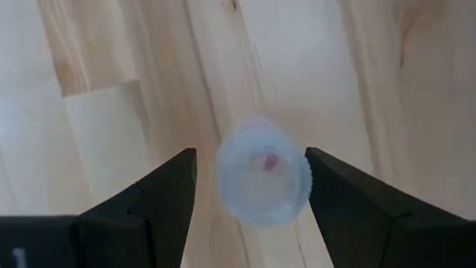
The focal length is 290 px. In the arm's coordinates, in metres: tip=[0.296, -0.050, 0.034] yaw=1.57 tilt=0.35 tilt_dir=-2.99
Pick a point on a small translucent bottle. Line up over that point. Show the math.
Small translucent bottle: at (263, 182)
Where the gripper would land: (252, 160)
Offset right in the image ≈ 0.003 m
Offset up in the image ≈ -0.004 m
Image right, in the arm's axes = (cos(yaw), sin(yaw)) = (cos(1.57), sin(1.57)) = (0.001, 1.000)
Image up, in the arm's axes = (-sin(yaw), cos(yaw)) = (-1.000, 0.001)
Move = offset right × image right + offset up × image up = 0.003 × (0.001, 1.000) + (-0.004) × (-1.000, 0.001) = (0.004, 0.003) m
Target = tip + move = (0.296, -0.050) + (0.004, 0.003) = (0.300, -0.047) m
Length of the move = √(0.004² + 0.003²) = 0.005 m
Lined up before moving (within 0.02 m)? 0.005 < 0.02, so yes
